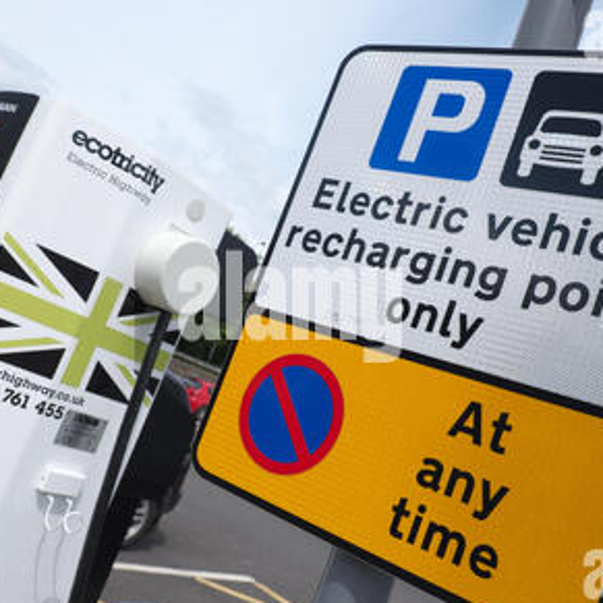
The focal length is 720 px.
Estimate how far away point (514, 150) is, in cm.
219.9
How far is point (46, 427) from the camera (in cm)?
383.1
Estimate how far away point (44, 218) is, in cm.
369.3
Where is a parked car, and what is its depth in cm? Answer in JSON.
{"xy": [160, 458], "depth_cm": 458.2}
